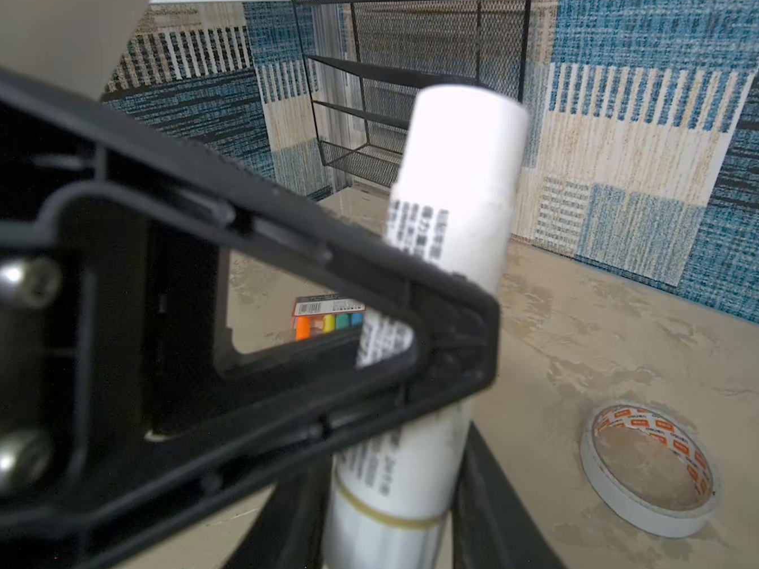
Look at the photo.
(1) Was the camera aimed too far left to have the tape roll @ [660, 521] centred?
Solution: yes
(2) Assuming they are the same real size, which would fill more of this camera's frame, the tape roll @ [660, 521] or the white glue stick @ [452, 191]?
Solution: the white glue stick
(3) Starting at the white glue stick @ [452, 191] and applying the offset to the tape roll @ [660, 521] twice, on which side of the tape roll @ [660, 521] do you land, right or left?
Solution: right
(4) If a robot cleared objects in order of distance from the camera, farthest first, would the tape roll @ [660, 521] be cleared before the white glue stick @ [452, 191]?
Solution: yes
